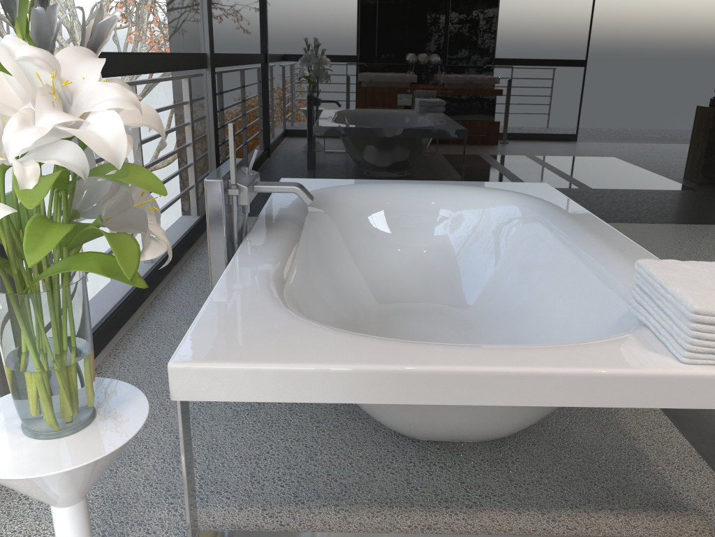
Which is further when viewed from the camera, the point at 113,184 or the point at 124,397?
the point at 124,397

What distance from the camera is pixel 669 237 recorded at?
4035 mm

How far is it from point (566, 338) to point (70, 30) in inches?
425

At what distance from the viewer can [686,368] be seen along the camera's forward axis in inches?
49.1

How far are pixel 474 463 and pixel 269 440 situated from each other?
1.97 ft

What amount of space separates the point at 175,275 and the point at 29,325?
2280 millimetres

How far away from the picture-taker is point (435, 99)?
409 centimetres

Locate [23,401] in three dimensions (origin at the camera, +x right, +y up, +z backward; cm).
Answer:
(-54, -22, -99)

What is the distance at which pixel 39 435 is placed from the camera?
102 cm

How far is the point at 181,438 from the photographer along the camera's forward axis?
1.31 m

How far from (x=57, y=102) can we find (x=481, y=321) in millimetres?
2033

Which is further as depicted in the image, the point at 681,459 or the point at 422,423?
the point at 681,459

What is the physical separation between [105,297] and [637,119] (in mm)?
3715

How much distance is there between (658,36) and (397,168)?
1.86 meters

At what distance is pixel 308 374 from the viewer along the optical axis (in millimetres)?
1231

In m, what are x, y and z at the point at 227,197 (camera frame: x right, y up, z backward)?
(-0.42, 0.21, -2.02)

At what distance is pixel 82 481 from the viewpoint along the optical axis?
102cm

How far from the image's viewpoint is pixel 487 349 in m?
1.31

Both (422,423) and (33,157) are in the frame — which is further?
(422,423)

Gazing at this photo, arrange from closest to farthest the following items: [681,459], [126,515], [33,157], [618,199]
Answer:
[33,157], [126,515], [681,459], [618,199]

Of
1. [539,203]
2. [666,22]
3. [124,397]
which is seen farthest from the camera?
[666,22]

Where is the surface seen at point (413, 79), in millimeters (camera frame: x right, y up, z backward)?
(363, 1196, -4054)

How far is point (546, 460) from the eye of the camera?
5.82ft
